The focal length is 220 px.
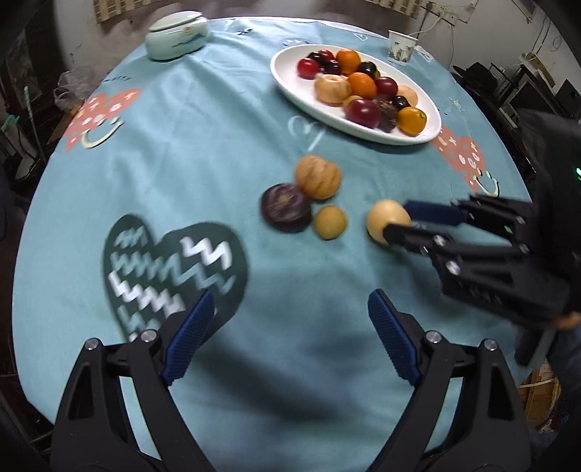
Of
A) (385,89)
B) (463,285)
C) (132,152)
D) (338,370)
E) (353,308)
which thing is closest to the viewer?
(463,285)

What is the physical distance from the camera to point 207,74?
25.3cm

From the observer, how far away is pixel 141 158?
18.9 centimetres

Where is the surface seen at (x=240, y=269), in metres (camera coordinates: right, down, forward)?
(-0.037, 0.030, 0.164)

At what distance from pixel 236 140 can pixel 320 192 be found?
0.108 m

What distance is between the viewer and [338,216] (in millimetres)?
170

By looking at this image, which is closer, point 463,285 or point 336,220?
point 463,285

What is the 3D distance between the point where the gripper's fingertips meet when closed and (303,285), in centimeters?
3.6

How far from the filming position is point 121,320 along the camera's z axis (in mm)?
131

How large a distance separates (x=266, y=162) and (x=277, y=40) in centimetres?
35.5

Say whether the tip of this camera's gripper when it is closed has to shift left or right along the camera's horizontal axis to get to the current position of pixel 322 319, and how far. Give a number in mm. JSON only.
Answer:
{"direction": "right", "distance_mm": 24}

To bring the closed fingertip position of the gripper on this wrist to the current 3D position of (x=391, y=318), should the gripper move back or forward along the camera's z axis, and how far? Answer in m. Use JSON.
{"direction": "back", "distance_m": 0.045}

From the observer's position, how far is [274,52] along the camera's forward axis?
31.0 centimetres

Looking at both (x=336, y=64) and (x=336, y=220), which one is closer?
(x=336, y=220)

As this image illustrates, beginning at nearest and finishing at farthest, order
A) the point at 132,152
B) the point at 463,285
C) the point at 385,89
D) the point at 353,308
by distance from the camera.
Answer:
1. the point at 463,285
2. the point at 353,308
3. the point at 132,152
4. the point at 385,89

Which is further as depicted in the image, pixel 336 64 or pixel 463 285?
pixel 336 64

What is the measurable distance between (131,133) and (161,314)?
0.215 m

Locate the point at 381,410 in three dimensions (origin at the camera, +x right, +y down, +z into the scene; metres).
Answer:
(0.075, 0.147, 0.126)

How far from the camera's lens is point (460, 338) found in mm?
156

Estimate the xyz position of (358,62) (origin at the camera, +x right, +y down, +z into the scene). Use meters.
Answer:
(0.107, -0.263, 0.265)

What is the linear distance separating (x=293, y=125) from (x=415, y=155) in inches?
6.05

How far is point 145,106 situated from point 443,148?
42.8cm

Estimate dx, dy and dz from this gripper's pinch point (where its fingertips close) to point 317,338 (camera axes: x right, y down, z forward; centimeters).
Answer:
(2.0, 4.5, 1.9)

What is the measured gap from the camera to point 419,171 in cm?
22.7

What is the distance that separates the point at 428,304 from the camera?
0.553 feet

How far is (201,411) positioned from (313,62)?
406mm

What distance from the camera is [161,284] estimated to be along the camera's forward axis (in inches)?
5.68
